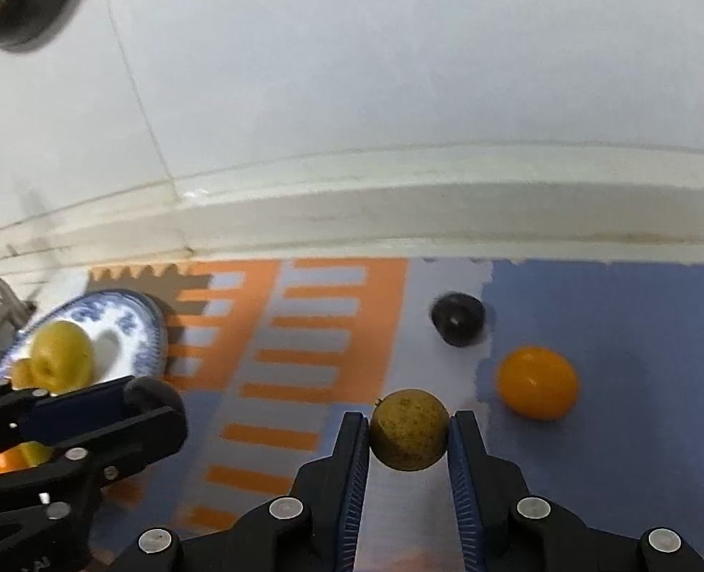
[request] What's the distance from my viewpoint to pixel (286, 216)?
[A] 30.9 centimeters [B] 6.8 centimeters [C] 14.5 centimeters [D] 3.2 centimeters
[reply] A
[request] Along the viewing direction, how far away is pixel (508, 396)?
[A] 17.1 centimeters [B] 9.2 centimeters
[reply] A
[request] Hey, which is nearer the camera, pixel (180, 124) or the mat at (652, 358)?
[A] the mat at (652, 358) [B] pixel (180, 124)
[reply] A
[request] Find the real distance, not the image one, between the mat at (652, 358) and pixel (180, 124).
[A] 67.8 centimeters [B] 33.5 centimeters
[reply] B
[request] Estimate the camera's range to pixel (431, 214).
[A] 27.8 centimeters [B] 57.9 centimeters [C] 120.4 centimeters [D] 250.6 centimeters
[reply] A
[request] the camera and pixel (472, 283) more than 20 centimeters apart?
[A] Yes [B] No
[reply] A
